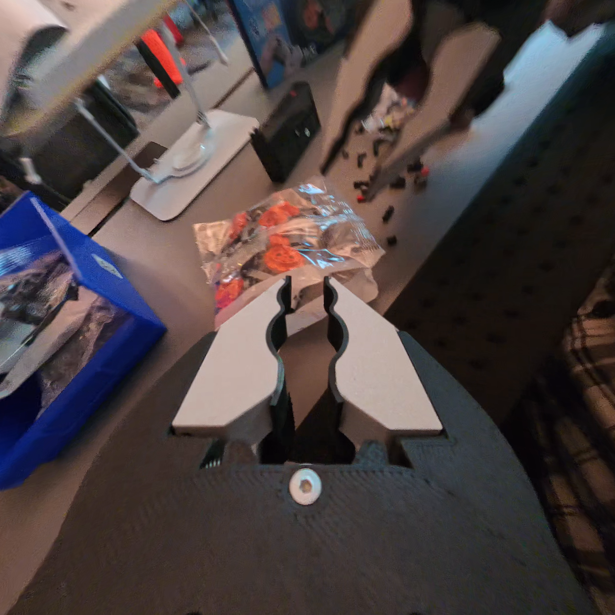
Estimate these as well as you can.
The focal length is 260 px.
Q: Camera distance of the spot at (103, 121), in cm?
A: Approximately 113.1cm
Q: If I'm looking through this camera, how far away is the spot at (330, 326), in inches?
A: Approximately 4.2in
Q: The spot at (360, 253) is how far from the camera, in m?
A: Approximately 0.216m
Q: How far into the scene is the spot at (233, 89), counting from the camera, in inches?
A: Approximately 19.8in
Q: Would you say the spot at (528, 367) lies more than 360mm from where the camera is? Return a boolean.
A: False
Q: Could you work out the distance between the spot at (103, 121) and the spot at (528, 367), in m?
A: Approximately 1.652m
